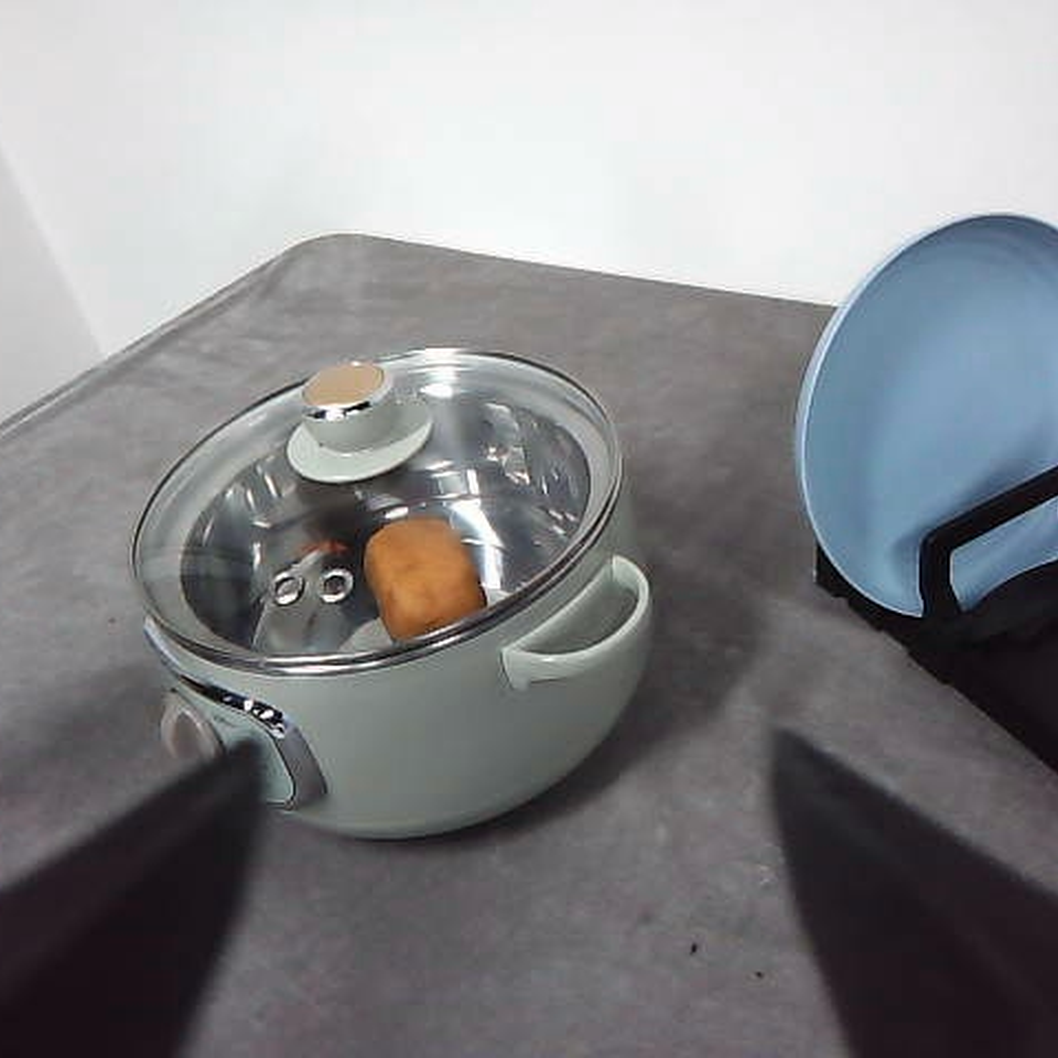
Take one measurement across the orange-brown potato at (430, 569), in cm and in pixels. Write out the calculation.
Physical span ≈ 5.1 cm
Edge pixels: (374, 592), (468, 555)
Span in pixels = √((468 − 374)² + (592 − 555)²) = 101 px
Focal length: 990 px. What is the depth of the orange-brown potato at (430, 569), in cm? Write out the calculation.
Depth = focal length × physical span ÷ span in pixels = 990 × 5.1 ÷ 101 = 50.0 cm
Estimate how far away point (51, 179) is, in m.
1.429
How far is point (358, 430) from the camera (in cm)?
45.1
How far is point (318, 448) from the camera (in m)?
0.463
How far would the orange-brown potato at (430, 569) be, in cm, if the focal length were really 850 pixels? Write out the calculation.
Depth = focal length × physical span ÷ span in pixels = 850 × 5.1 ÷ 101 = 42.9 cm
